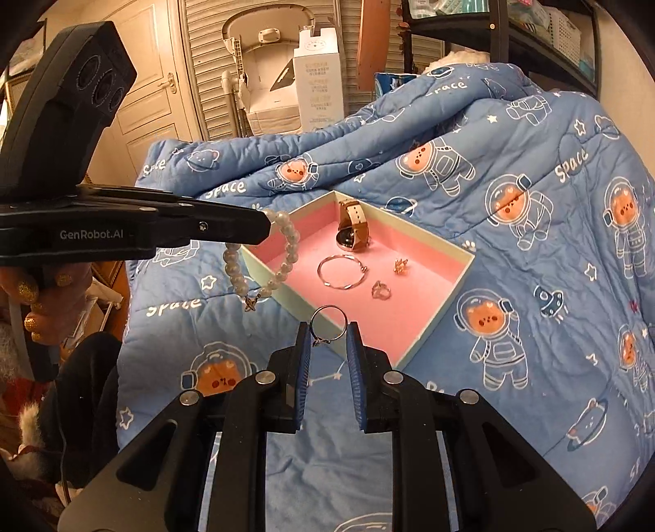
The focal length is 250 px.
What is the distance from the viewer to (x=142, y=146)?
156.5cm

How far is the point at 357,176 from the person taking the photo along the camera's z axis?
0.382 metres

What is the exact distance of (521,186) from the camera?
241 millimetres

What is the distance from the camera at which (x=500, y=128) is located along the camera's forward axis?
0.227 metres

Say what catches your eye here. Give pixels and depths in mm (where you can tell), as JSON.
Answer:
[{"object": "bracelet", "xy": [261, 261]}, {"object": "thin silver ring", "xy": [327, 323]}, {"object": "louvred door", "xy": [204, 75], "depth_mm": 1002}]

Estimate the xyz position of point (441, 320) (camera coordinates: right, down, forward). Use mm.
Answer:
(113, 56, 226)

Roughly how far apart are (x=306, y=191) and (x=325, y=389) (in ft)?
1.025

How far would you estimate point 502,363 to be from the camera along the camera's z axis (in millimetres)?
180

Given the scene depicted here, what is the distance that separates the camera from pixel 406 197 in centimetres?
35.1

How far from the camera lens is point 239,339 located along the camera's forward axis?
0.227 meters

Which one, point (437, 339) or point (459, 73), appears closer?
point (437, 339)

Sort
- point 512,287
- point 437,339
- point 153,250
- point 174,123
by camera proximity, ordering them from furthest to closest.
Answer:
point 174,123, point 512,287, point 437,339, point 153,250

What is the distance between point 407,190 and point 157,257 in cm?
38.0

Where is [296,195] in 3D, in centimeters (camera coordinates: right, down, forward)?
(-4.9, -11.1, 39.7)

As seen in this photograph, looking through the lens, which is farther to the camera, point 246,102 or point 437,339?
point 246,102

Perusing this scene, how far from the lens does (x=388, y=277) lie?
273 millimetres

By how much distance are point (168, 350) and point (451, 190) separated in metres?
0.395

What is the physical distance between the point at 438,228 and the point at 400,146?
0.149 meters
